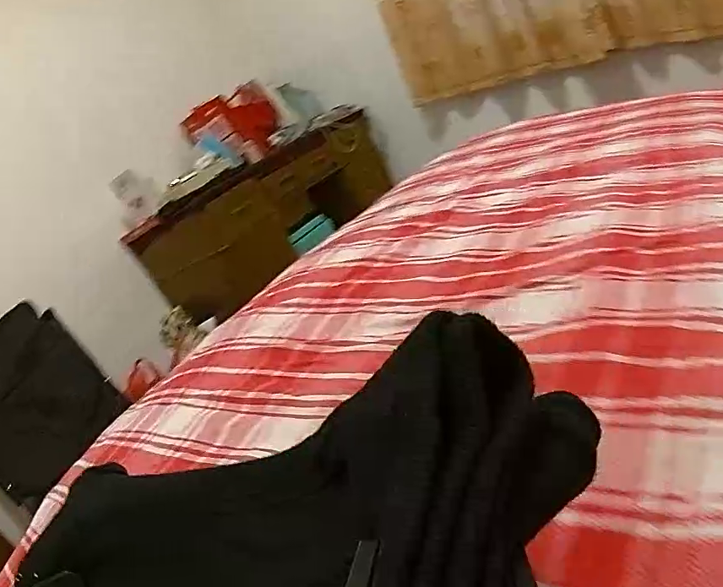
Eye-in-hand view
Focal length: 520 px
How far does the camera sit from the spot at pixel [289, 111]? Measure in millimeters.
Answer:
2582
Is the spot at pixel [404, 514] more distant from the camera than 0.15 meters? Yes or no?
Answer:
no
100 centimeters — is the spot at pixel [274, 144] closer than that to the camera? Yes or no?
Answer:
no
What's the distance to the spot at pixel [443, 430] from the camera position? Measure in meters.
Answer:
0.107
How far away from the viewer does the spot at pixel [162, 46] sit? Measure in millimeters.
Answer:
2385
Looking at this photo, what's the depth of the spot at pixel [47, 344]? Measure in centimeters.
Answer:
173.5
